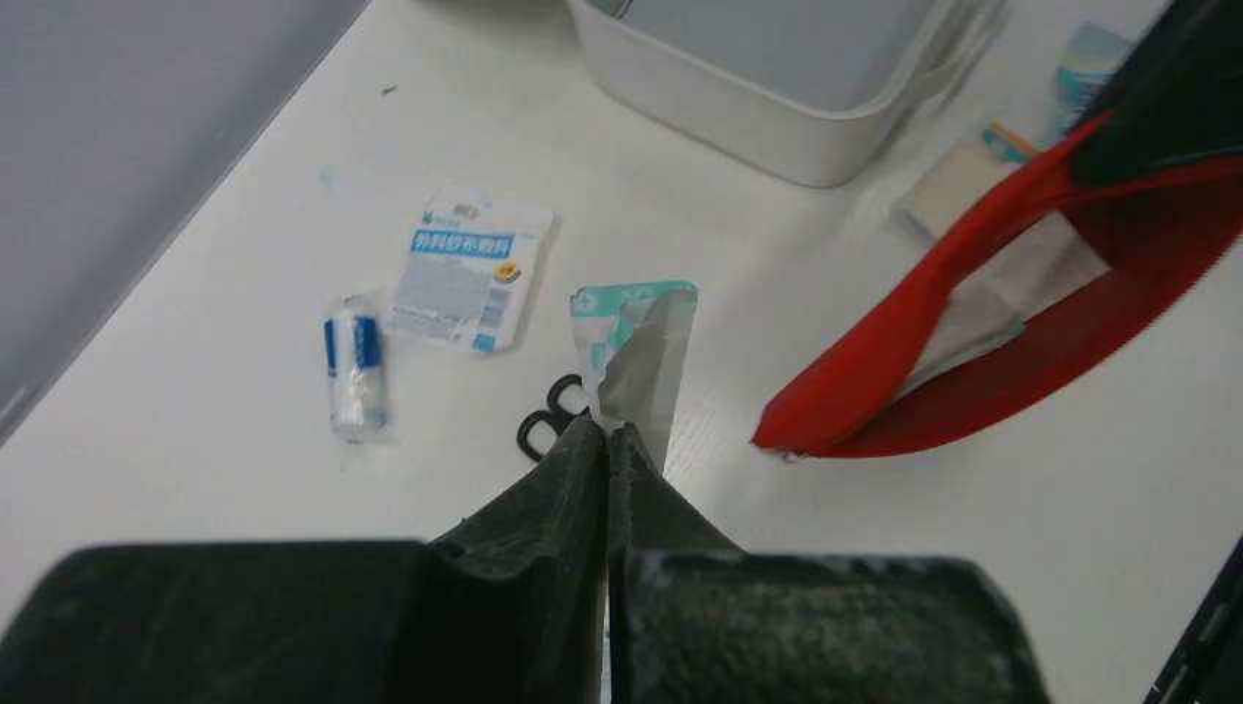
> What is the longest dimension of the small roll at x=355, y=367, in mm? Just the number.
97
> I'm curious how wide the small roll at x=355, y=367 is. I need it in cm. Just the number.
3
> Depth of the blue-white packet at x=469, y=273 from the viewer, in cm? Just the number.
43
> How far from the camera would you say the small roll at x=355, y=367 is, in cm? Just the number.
42
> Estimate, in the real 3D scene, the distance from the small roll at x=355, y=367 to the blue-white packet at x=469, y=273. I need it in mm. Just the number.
98
